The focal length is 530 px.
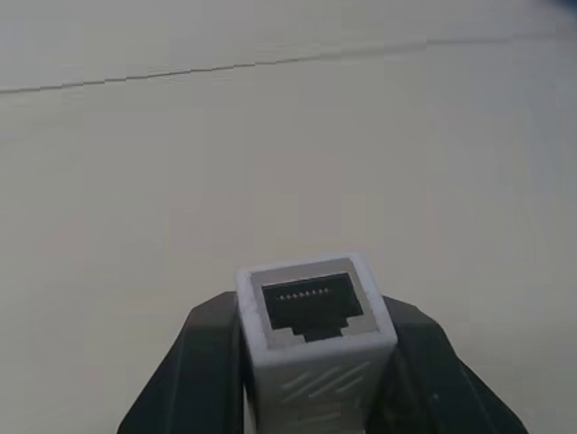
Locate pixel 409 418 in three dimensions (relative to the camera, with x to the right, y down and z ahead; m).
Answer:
(0.015, 0.025, 0.066)

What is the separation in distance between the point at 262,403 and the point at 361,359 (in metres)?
0.017

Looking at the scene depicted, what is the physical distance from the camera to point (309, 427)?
8.4cm

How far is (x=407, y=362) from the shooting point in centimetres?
7.0

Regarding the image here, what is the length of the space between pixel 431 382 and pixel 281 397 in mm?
22

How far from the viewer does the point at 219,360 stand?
0.068 m

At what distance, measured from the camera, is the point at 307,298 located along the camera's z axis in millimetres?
77

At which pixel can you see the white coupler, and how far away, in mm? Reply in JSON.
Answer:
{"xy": [313, 335], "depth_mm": 73}

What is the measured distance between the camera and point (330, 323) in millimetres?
74

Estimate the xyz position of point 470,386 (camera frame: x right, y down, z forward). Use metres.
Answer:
(0.023, 0.021, 0.066)

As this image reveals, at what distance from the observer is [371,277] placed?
0.081 meters

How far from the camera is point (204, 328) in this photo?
7.5 cm

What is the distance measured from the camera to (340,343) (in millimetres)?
72
